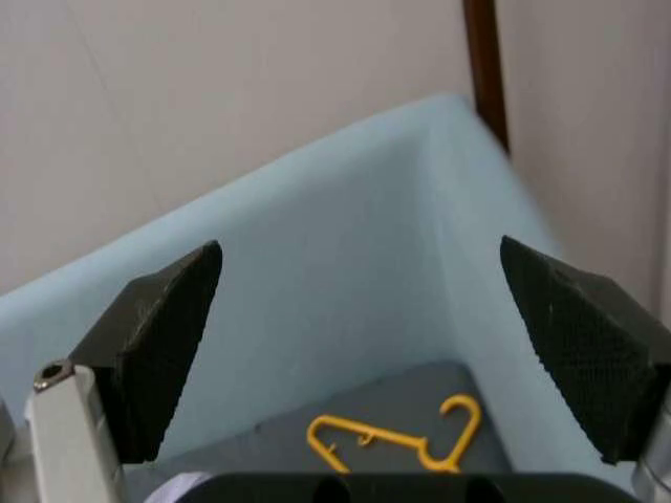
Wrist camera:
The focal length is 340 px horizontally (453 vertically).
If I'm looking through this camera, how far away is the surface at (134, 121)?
~0.743m.

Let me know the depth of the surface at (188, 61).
~0.697m.

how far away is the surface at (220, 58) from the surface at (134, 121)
~0.227m.

